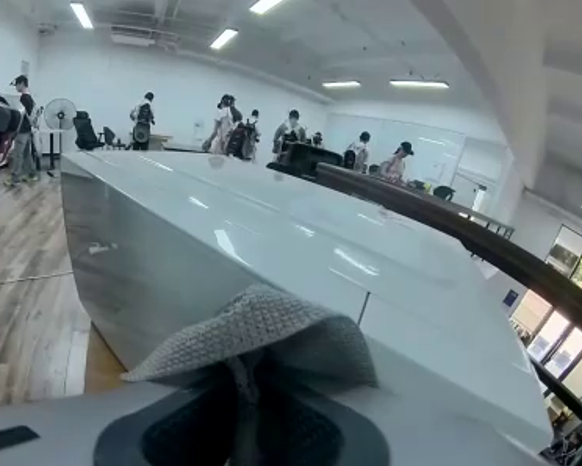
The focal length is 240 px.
Query: Identify whichever of the grey knitted cloth at (257, 335) and the point at (415, 83) lies farther from the camera.
A) the grey knitted cloth at (257, 335)
B) the point at (415, 83)
Result: B
Query: For this image, determine the depth of the point at (77, 132).
A) 3.36 meters
B) 1.46 meters
C) 0.96 meters
D) 2.21 meters
Result: A
Query: Give me the depth of the point at (125, 249).
A) 0.21 meters
B) 0.14 meters
C) 0.09 meters
Result: B
Query: In terms of distance to the camera, which is greater: the point at (63, 369) or the point at (401, 119)?
A) the point at (401, 119)
B) the point at (63, 369)
Result: A
Query: closer one? the point at (391, 136) / the point at (471, 215)
A) the point at (471, 215)
B) the point at (391, 136)
Result: A
